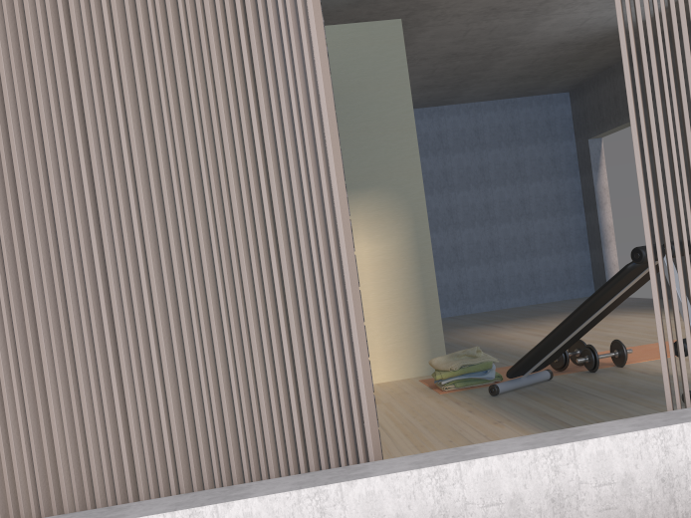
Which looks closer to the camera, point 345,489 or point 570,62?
point 345,489

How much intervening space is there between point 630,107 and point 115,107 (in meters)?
1.55

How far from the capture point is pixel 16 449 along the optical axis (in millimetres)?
2515

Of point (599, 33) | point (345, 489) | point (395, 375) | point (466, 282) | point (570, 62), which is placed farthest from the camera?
point (466, 282)

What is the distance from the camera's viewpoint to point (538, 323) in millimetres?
8955

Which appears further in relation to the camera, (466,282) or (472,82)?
(466,282)

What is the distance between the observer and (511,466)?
7.99 feet

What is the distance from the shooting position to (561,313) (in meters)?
9.76

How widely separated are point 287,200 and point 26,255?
29.4 inches

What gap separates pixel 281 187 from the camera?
2.63 metres

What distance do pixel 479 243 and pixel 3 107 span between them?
948 cm

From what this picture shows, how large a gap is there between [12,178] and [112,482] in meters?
0.90

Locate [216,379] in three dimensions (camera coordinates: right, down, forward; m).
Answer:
(-0.37, 0.35, 2.59)

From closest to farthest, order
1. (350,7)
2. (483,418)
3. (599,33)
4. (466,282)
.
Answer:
(483,418)
(350,7)
(599,33)
(466,282)

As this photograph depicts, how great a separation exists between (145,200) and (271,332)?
1.70 ft

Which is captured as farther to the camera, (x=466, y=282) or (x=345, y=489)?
(x=466, y=282)

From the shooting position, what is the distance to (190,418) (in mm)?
2573

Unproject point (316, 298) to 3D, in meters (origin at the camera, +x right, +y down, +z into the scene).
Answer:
(-0.09, 0.12, 2.62)

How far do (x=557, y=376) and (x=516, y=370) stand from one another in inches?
23.4

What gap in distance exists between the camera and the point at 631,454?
2.47 m

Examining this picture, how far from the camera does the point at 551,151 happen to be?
11.8 meters

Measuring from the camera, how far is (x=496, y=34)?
809 cm

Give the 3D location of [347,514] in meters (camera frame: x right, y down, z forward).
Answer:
(0.01, 0.69, 2.39)
